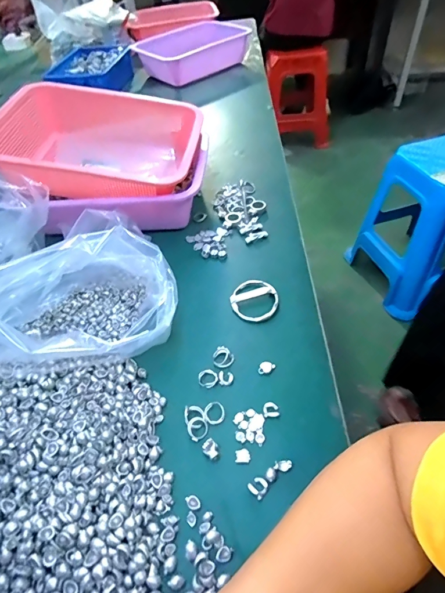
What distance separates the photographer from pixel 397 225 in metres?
1.601

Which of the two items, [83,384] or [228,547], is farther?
[83,384]

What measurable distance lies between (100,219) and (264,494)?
15.24 inches

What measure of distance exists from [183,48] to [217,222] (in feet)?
2.820

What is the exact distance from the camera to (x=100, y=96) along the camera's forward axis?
633mm

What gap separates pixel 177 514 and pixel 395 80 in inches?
110.54

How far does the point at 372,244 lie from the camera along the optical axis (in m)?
1.358

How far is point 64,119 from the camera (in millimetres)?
642

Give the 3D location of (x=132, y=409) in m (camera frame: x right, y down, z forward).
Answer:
(-0.094, 0.118, 0.390)

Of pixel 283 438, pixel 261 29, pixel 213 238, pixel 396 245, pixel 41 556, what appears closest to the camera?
pixel 41 556

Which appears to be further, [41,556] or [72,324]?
[72,324]

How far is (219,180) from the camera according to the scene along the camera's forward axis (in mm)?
703

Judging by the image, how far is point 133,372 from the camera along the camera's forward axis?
0.425 meters

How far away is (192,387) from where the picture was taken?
0.414 metres

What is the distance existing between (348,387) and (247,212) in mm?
768

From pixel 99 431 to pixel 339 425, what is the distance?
9.19 inches

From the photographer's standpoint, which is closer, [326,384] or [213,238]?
[326,384]

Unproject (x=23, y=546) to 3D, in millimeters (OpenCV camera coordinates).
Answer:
(-154, 194, 290)

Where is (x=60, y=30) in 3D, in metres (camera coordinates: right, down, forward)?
(-0.487, -0.799, 1.123)

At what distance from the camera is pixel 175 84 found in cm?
102.8

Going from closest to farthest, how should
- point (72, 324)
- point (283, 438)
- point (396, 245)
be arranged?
point (283, 438)
point (72, 324)
point (396, 245)

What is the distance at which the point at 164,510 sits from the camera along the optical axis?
0.332 meters

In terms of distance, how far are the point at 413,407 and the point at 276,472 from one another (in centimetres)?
81.5
